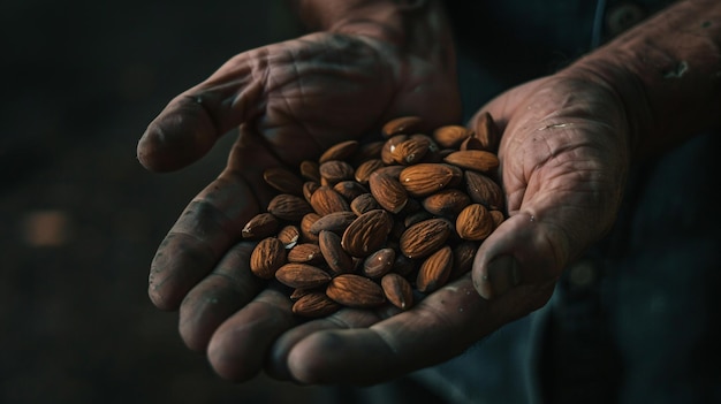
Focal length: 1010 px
larger in reality the brown almond @ (355, 291) or the pile of almonds @ (380, 218) = pile of almonds
the brown almond @ (355, 291) observed depth (centimetres) = 38
the pile of almonds @ (380, 218) z distance from camera (centimetres) = 41
line length the pile of almonds @ (380, 218) to the brown almond @ (355, 291) (centimetres) = 4
